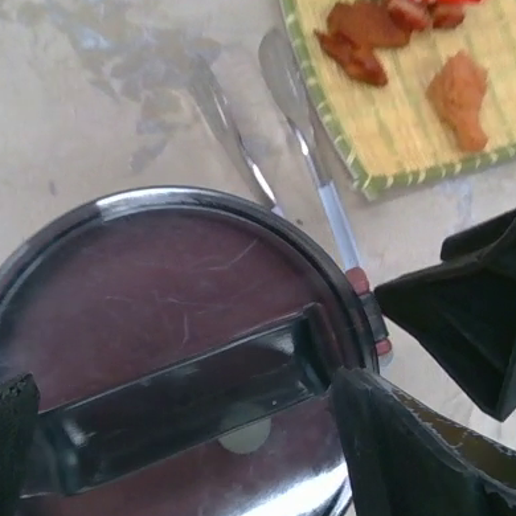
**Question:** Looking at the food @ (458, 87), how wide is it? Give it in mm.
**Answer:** It's about 36 millimeters across.

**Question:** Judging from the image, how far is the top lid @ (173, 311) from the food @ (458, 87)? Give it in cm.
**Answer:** It comes to 31.5 centimeters.

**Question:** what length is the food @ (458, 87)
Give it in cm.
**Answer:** 6.4 centimeters.

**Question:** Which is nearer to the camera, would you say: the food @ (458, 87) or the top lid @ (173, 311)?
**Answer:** The top lid is closer.

